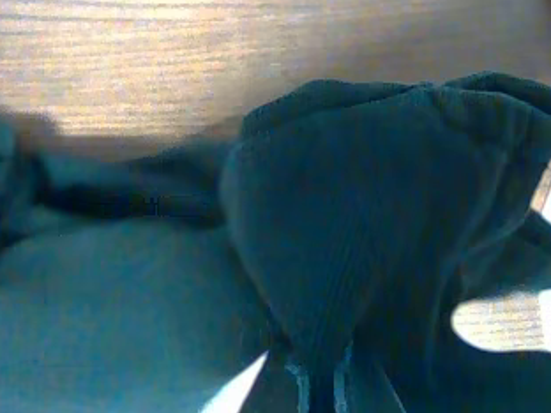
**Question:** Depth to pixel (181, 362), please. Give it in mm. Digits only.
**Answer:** 340

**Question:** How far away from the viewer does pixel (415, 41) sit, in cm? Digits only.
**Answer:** 35.6

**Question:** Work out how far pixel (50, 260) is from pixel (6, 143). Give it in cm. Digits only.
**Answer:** 8.9

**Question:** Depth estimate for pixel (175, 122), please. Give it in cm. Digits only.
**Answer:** 39.1

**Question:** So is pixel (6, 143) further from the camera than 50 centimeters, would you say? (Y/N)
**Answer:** N

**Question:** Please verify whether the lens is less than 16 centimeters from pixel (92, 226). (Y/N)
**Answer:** N

